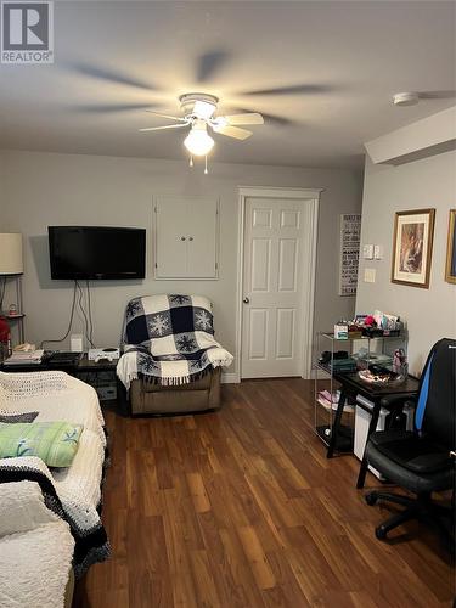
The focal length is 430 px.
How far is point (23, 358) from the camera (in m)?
3.81
